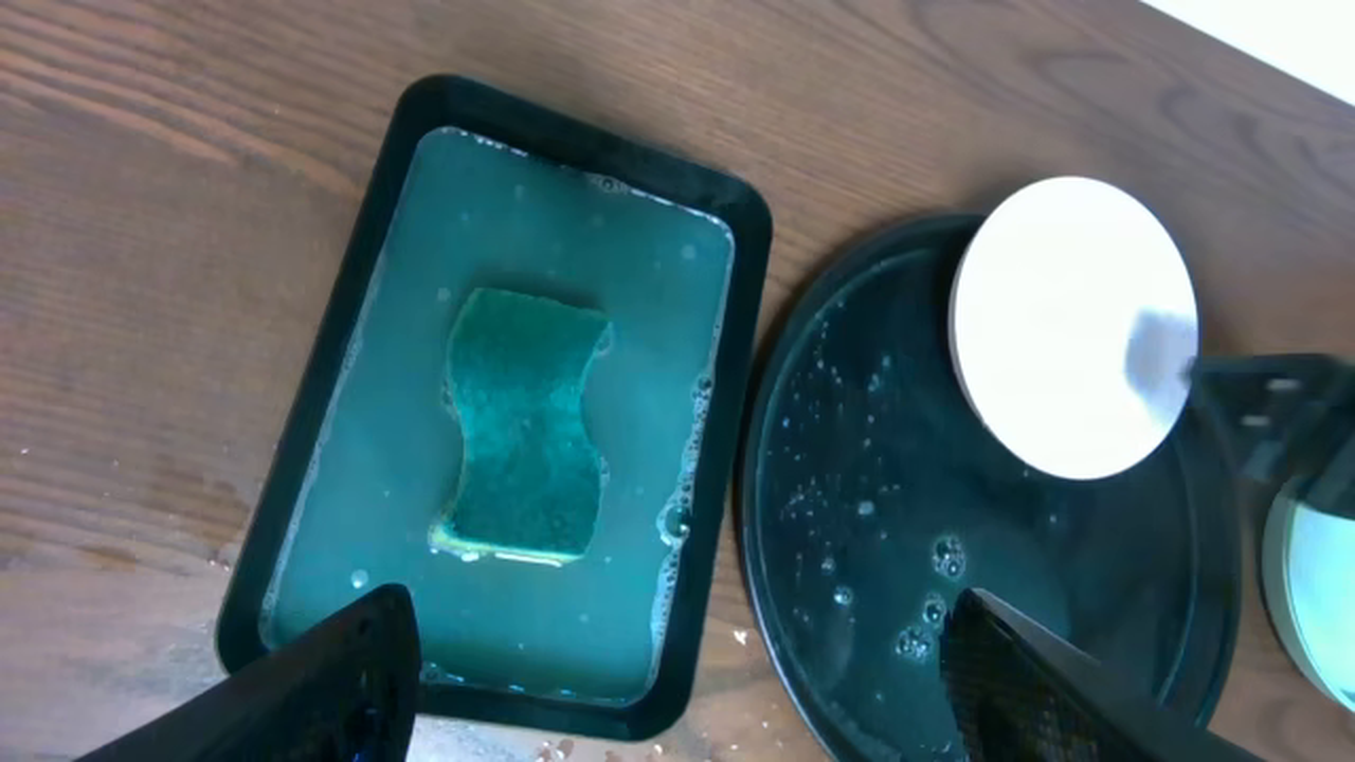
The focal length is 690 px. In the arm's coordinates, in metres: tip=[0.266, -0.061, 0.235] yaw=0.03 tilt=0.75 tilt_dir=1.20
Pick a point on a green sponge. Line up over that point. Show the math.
Green sponge: at (519, 511)
Going straight down, the gripper lands at: (498, 561)
Gap right in the image ≈ 0.006 m
Gap up in the image ≈ 0.023 m
Image right, in the arm's axes = (cos(yaw), sin(yaw)) = (cos(0.03), sin(0.03)) = (1.000, 0.030)
Image up, in the arm's axes = (-sin(yaw), cos(yaw)) = (-0.030, 1.000)
Move = gap right × image right + gap up × image up = 0.006 × (1.000, 0.030) + 0.023 × (-0.030, 1.000) = (0.005, 0.023) m
Goal = tip + move = (0.266, -0.061) + (0.005, 0.023) = (0.271, -0.038) m
Length of the move = √(0.005² + 0.023²) = 0.024 m
Lined up before the move (within 0.02 m)? 0.024 ≥ 0.02, so no
